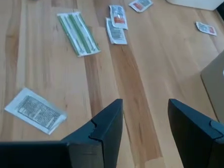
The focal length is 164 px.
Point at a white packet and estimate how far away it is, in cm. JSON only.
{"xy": [35, 109], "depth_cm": 19.7}
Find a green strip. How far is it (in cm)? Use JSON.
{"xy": [79, 33], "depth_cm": 27.3}
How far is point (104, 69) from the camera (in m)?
0.258
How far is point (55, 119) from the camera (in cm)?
20.0
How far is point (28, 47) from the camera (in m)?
0.230
